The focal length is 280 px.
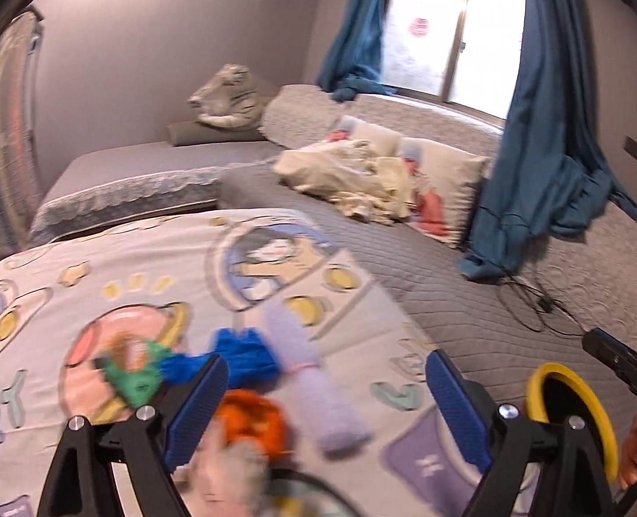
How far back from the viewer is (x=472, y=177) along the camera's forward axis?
857 millimetres

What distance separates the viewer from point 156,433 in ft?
0.189

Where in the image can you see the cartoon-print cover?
(81, 300)

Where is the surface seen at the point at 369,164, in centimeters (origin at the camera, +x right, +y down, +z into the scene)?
(19.5, -36.9, 101.5)

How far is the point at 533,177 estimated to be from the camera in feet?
2.466

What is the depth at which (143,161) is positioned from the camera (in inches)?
47.41

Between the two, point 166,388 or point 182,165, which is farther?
point 182,165

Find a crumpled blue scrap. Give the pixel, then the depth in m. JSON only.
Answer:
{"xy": [242, 356], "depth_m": 0.220}

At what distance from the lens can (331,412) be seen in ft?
0.585

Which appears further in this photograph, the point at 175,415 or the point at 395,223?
the point at 395,223

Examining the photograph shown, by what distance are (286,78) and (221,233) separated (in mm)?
2240

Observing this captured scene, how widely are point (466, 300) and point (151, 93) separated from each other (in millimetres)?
2222

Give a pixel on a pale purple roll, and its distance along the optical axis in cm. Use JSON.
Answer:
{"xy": [309, 380], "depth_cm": 20.3}

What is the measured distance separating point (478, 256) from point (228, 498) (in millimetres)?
884

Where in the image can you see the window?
[451,38]

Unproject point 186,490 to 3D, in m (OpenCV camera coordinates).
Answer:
(-0.101, 0.168, 0.129)

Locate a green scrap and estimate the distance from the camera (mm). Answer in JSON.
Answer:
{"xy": [133, 378], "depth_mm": 167}

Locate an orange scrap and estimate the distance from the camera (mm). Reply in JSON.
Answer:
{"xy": [251, 418], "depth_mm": 176}

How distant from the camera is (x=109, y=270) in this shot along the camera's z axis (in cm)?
30.1

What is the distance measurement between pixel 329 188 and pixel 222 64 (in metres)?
1.646

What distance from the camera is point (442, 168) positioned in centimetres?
90.7

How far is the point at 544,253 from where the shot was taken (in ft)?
2.456
